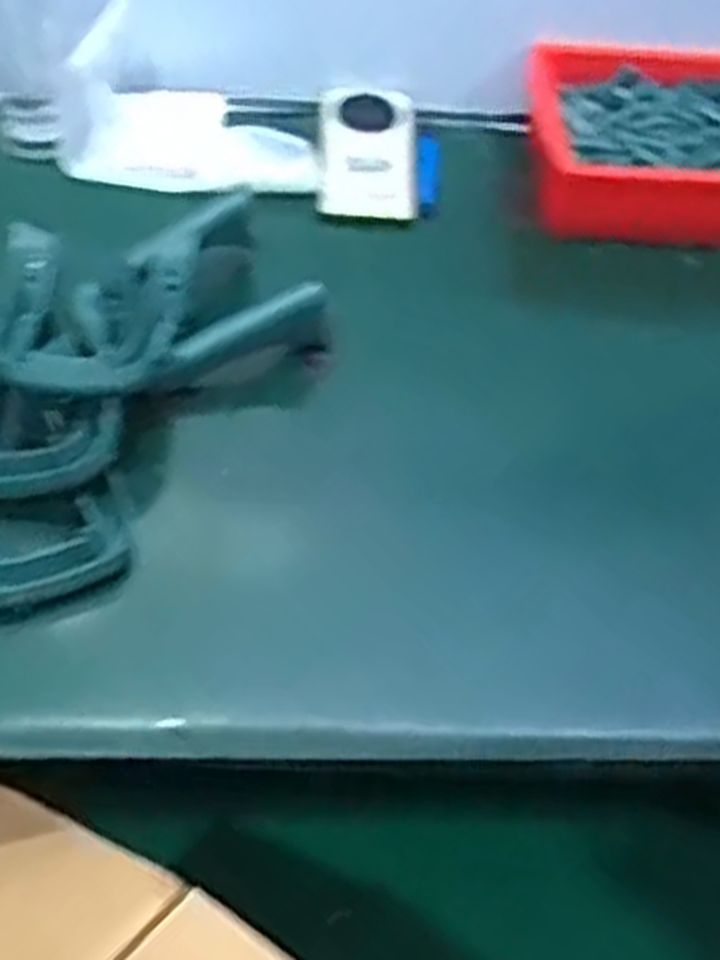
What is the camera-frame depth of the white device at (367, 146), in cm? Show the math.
Edge pixels: (367, 87), (367, 219)
True size parallel to the image plane ~ 10.9 cm
Size in the image = 219 - 87 = 132 px
Focal length ~ 1220 px
Distance = focal length * true size / size in the image = 1220 * 10.9 / 132 = 100.7 cm
